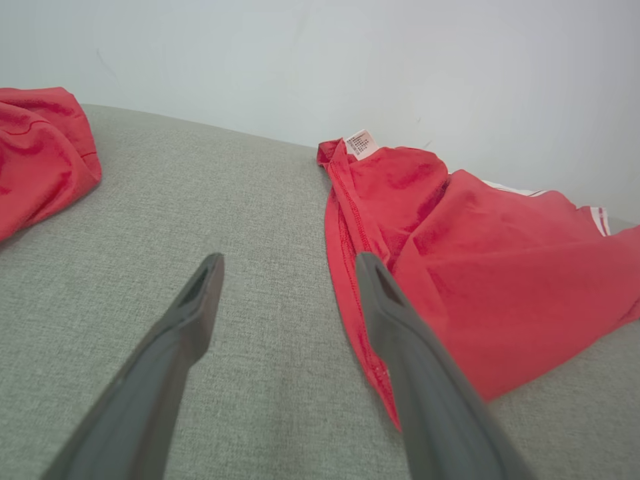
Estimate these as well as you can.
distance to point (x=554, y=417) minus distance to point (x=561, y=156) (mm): -473
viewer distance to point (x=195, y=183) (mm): 275
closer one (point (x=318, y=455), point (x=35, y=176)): point (x=318, y=455)
